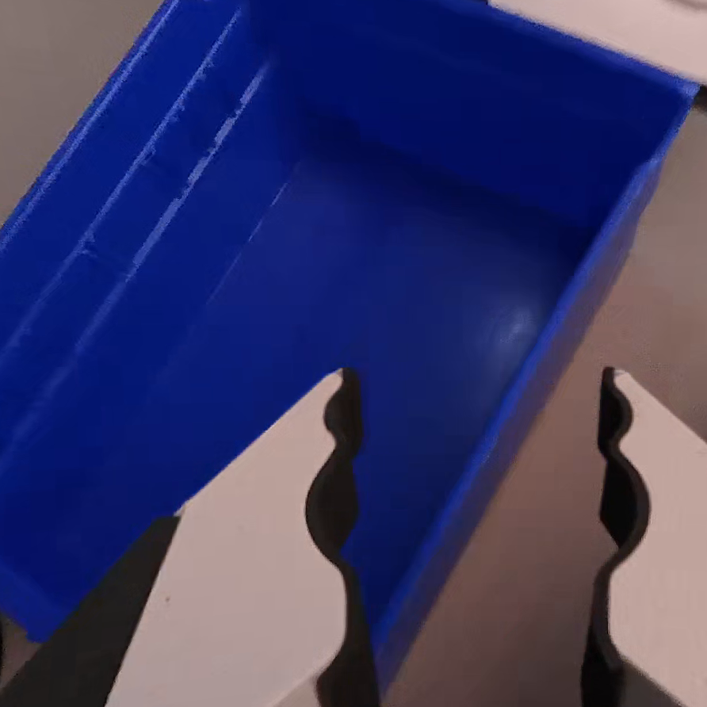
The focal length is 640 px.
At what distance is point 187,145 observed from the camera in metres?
0.323

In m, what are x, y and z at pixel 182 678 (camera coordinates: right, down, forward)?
(-0.018, 0.036, 0.071)

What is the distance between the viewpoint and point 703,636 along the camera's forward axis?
0.209 feet

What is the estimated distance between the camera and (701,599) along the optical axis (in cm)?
6.8

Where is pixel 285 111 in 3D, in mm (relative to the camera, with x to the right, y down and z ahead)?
(-29, -122, 361)

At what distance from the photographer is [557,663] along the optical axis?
24.5cm

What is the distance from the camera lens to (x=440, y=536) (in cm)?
18.2

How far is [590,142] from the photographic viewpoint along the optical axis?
25.7cm

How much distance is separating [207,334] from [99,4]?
25.1 centimetres

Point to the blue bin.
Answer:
[589,292]

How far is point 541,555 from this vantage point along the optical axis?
263 mm

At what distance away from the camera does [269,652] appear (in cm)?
7.2
